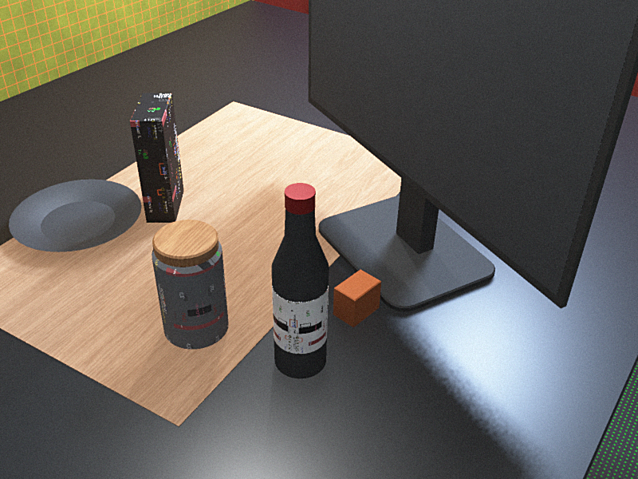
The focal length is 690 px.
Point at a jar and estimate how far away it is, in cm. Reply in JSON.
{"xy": [191, 283], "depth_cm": 74.7}
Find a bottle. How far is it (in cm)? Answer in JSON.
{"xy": [300, 289], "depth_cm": 70.2}
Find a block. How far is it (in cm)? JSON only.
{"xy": [356, 298], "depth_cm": 82.3}
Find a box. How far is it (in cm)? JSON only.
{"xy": [158, 156], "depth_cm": 94.9}
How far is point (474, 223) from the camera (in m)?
0.80
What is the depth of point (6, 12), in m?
1.28
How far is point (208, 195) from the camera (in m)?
1.08
